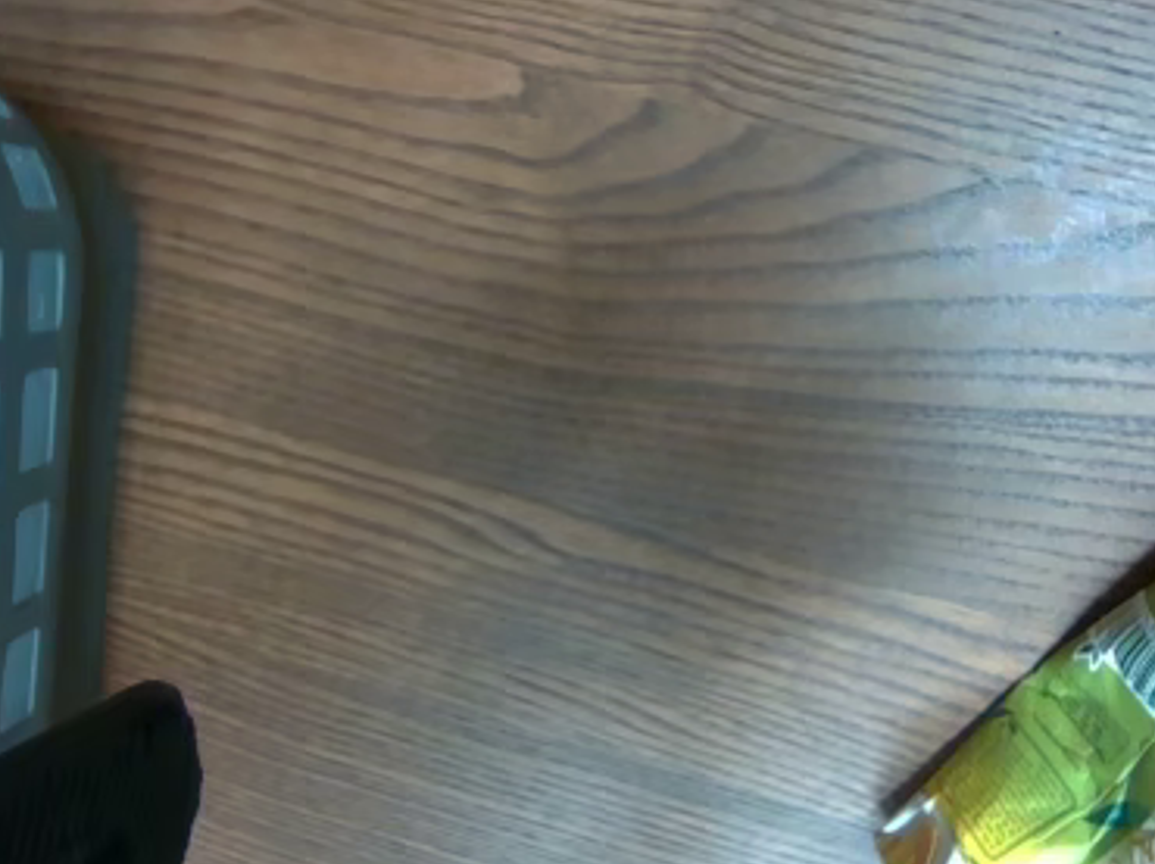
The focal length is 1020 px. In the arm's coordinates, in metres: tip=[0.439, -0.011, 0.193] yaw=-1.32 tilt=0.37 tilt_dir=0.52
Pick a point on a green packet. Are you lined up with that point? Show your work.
Green packet: at (1075, 834)
Going straight down, the gripper lands at: (775, 429)
Error right in the picture ≈ 0.079 m
Error up in the picture ≈ -0.097 m
Picture right, in the arm's axes = (cos(yaw), sin(yaw)) = (cos(-1.32), sin(-1.32)) = (0.248, -0.969)
Picture up, in the arm's axes = (-sin(yaw), cos(yaw)) = (0.969, 0.248)
Move = error right · picture right + error up · picture up = 0.079 · (0.248, -0.969) + (-0.097) · (0.969, 0.248) = (-0.074, -0.101) m
Target = tip + move = (0.439, -0.011) + (-0.074, -0.101) = (0.365, -0.112) m
Distance to move = √((-0.074)² + (-0.101)²) = 0.125 m
Lined up (within 0.02 m)? 0.125 ≥ 0.02, so no
